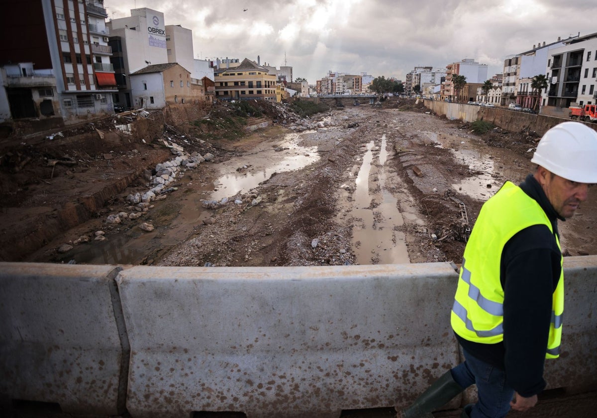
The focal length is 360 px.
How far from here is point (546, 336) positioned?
1.60m

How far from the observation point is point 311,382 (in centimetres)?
261

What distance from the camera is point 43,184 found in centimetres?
1533

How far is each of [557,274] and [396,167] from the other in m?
21.6

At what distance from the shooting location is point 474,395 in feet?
8.86

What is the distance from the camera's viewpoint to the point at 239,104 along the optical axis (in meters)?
43.6

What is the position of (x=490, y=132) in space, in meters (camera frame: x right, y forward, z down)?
(18.44, 34.53, -7.39)

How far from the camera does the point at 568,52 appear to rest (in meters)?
43.2

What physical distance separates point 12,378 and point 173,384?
4.13ft

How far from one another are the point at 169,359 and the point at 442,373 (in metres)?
2.03

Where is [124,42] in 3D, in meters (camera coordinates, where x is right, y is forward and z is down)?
(-17.55, 36.25, -16.85)

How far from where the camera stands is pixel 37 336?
8.70ft

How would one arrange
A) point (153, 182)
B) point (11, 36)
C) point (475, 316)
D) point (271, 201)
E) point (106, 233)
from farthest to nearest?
point (11, 36)
point (153, 182)
point (271, 201)
point (106, 233)
point (475, 316)

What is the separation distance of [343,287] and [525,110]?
4951 centimetres

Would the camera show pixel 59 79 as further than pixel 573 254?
Yes

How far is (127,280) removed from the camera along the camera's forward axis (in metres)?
2.53

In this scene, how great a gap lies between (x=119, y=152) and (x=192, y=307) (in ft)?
68.8

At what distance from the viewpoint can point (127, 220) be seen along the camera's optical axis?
46.3 feet

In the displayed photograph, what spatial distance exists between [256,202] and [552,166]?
551 inches

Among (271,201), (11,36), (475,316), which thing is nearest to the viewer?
(475,316)

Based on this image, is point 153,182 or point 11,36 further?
point 11,36

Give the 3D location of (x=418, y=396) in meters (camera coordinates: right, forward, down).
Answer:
(0.84, 2.52, 1.32)
